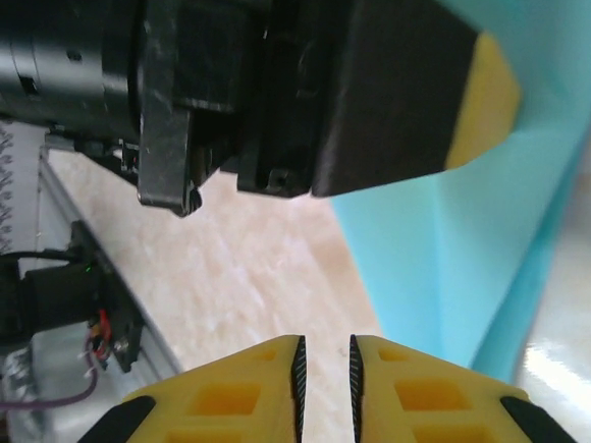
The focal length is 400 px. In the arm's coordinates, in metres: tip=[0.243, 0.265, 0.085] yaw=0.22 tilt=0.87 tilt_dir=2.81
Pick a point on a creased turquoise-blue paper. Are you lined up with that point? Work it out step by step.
Creased turquoise-blue paper: at (488, 261)
Where the gripper would land if it went straight down: (473, 292)
Error right in the picture ≈ 0.005 m
Error up in the picture ≈ 0.013 m
Picture right, in the arm's axes = (cos(yaw), sin(yaw)) = (cos(0.22), sin(0.22)) = (0.976, 0.218)
Picture up, in the arm's axes = (-sin(yaw), cos(yaw)) = (-0.218, 0.976)
Move = error right * picture right + error up * picture up = 0.005 * (0.976, 0.218) + 0.013 * (-0.218, 0.976) = (0.002, 0.014) m
Target = tip + move = (0.243, 0.265) + (0.002, 0.014) = (0.245, 0.279) m
Distance to move = sqrt(0.002^2 + 0.014^2) = 0.014 m
Lined up (within 0.02 m)? 0.014 < 0.02, so yes
